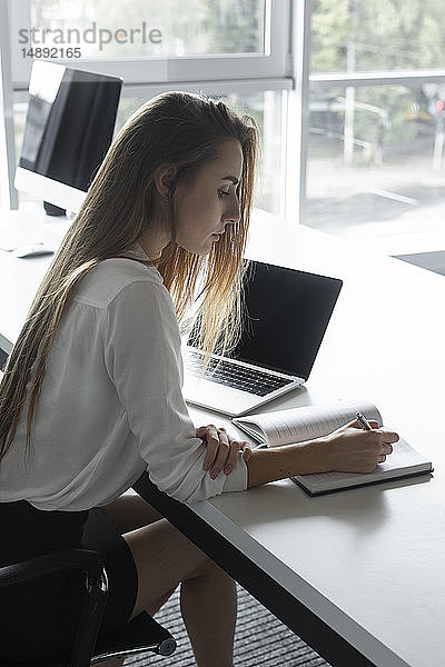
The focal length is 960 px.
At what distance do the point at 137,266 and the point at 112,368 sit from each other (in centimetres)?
15

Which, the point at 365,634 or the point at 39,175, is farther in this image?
the point at 39,175

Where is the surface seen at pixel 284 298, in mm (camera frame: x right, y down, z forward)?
(112, -64, 1731)

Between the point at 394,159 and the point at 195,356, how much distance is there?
3041 millimetres

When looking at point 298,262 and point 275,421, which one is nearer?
point 275,421

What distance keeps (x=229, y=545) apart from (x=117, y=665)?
0.52m

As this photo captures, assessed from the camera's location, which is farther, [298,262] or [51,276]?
[298,262]

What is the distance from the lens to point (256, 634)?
2.15 metres

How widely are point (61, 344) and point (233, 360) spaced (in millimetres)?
498

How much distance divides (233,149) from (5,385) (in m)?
0.49

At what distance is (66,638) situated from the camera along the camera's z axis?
51.8 inches

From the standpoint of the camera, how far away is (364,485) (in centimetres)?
133

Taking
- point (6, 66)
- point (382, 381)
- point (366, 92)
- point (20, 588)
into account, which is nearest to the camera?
point (20, 588)

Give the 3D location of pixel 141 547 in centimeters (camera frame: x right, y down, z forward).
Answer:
(-12, 33, 147)

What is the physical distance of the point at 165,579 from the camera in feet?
4.76

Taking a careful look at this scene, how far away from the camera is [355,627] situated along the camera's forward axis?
3.31 feet

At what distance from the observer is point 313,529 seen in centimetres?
121

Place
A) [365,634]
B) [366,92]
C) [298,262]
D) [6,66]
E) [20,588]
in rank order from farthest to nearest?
1. [366,92]
2. [6,66]
3. [298,262]
4. [20,588]
5. [365,634]

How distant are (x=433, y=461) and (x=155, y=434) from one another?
0.42 m

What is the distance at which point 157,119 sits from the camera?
141 centimetres

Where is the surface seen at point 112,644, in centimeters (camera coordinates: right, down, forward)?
(-15, 44, 135)

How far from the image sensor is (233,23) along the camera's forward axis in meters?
4.12

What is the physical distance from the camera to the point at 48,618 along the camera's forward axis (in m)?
1.30
